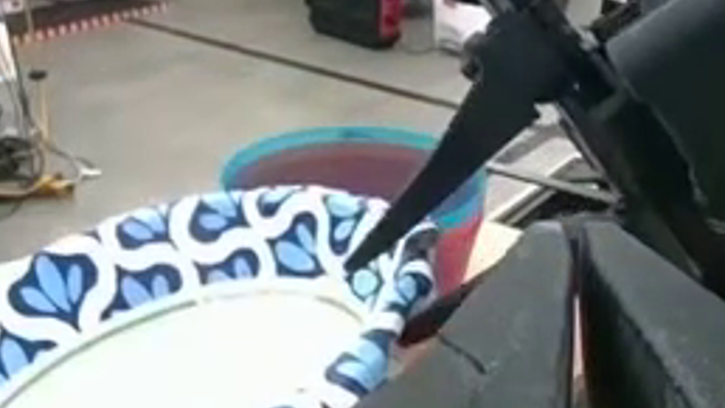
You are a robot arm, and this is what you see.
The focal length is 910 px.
Tell which is farther away: the point at (127, 136) or the point at (40, 310). Format: JSON Answer: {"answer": "point at (127, 136)"}
What's the camera depth reading for the point at (335, 102)? (Unit: inches) Format: JSON Answer: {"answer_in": 159.5}
How far away does the point at (594, 57) sit from the point where this was shot? (Unit: inches) Format: JSON Answer: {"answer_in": 10.0}
what's the real distance the point at (594, 57) to the point at (507, 285)
(Unit: inches) Format: JSON Answer: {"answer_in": 7.3}
How far do you reckon the point at (709, 327) is from the point at (40, 344)? (Unit: inches) Format: JSON Answer: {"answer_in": 12.3}
Which of the point at (40, 344) or the point at (507, 285) is the shorter distance from the camera? Format: JSON Answer: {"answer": "point at (507, 285)"}
